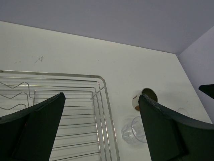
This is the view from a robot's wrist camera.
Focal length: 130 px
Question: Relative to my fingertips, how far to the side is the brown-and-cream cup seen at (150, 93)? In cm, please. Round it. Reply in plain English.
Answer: The off-center distance of the brown-and-cream cup seen at (150, 93) from the gripper centerline is 18 cm to the right.

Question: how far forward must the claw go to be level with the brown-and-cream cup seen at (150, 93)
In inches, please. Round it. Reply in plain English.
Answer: Along the gripper's pointing direction, the brown-and-cream cup seen at (150, 93) lies ahead of the fingertips by 9 in.

